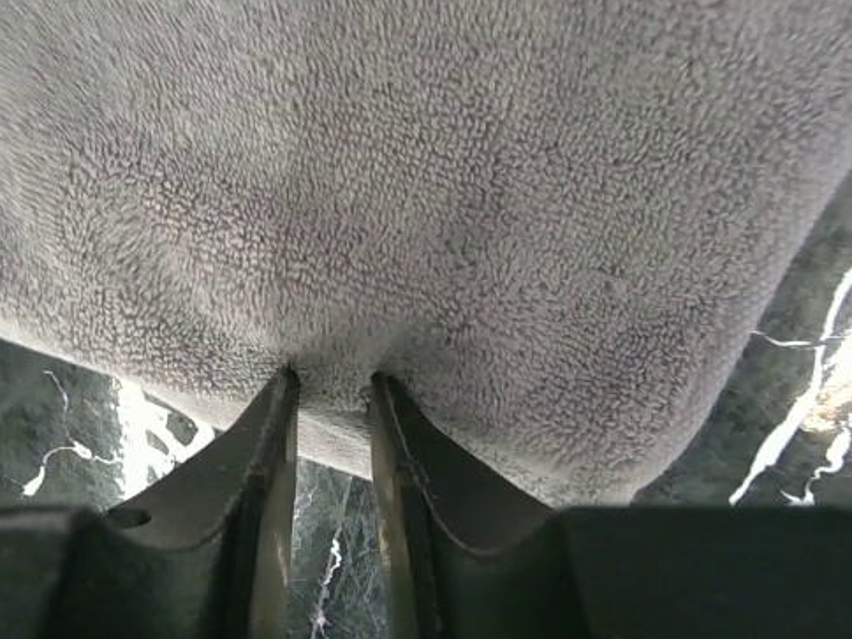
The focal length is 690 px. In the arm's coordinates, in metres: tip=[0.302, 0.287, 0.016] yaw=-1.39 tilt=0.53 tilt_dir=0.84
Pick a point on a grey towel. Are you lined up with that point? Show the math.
Grey towel: at (497, 139)
Spot straight below the gripper: (333, 391)
Error right in the picture ≈ 0.031 m
Error up in the picture ≈ 0.056 m
Picture right, in the arm's axes = (cos(yaw), sin(yaw)) = (cos(-1.39), sin(-1.39)) = (0.180, -0.984)
Picture up, in the arm's axes = (-sin(yaw), cos(yaw)) = (0.984, 0.180)
Move = error right * picture right + error up * picture up = 0.031 * (0.180, -0.984) + 0.056 * (0.984, 0.180) = (0.061, -0.020) m
Goal = tip + move = (0.302, 0.287) + (0.061, -0.020) = (0.363, 0.267) m
Length of the move = sqrt(0.061^2 + (-0.020)^2) = 0.064 m
Lined up (within 0.02 m)? 0.064 >= 0.02, so no
